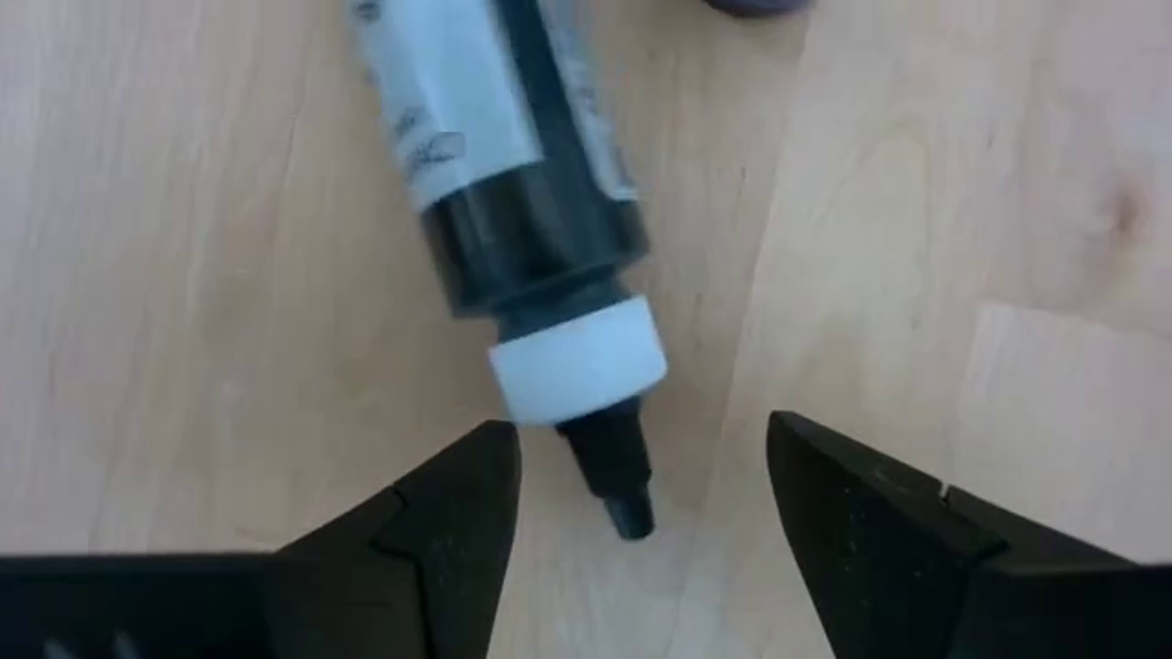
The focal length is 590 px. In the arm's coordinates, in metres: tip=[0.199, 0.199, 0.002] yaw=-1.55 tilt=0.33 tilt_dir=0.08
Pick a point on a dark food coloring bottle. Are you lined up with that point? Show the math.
Dark food coloring bottle: at (499, 129)
Spot straight below the gripper: (646, 434)
Gap right in the image ~ -0.024 m
Gap up in the image ~ 0.050 m
Image right, in the arm's axes = (cos(yaw), sin(yaw)) = (cos(-1.55), sin(-1.55)) = (0.021, -1.000)
Image up, in the arm's axes = (-sin(yaw), cos(yaw)) = (1.000, 0.021)
Move = gap right * image right + gap up * image up = -0.024 * (0.021, -1.000) + 0.050 * (1.000, 0.021) = (0.049, 0.025) m
New position = tip + move = (0.199, 0.199) + (0.049, 0.025) = (0.248, 0.224) m
Length of the move = sqrt(0.049**2 + 0.025**2) = 0.055 m
Lined up (within 0.02 m)? 0.055 >= 0.02, so no
